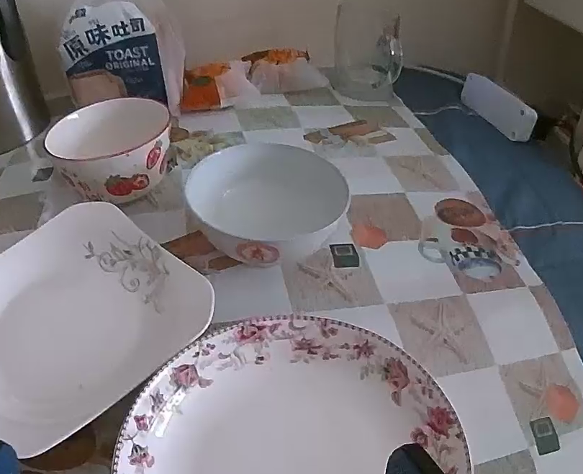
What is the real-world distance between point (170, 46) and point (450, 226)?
345 millimetres

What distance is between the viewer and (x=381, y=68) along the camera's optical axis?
0.537 meters

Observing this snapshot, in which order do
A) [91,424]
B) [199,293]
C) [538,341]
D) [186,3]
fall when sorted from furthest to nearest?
[186,3] → [538,341] → [199,293] → [91,424]

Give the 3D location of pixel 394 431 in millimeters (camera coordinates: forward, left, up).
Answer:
(227, -62, -105)

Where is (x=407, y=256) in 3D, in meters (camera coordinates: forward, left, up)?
(0.344, -0.093, -0.013)

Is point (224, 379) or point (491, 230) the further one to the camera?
point (491, 230)

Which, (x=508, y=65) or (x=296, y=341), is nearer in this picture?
(x=296, y=341)

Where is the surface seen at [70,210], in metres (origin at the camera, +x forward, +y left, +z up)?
(0.316, 0.170, 0.025)

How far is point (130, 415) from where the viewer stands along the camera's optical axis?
196 millimetres

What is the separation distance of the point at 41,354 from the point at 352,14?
53.1 cm

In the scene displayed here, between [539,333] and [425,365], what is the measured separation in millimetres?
110

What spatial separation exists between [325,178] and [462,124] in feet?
0.987

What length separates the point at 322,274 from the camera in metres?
0.324

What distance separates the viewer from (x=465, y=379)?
26.5 cm

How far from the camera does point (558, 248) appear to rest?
37.6 centimetres

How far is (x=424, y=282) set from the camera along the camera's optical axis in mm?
326

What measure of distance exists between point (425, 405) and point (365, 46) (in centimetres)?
47.8

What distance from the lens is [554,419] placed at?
0.802 feet

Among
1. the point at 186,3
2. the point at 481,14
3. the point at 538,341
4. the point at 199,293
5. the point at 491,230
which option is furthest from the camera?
the point at 481,14

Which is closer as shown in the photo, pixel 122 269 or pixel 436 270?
pixel 122 269

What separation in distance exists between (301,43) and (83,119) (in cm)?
36.6

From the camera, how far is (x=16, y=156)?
0.436 m

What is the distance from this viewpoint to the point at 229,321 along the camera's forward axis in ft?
0.934
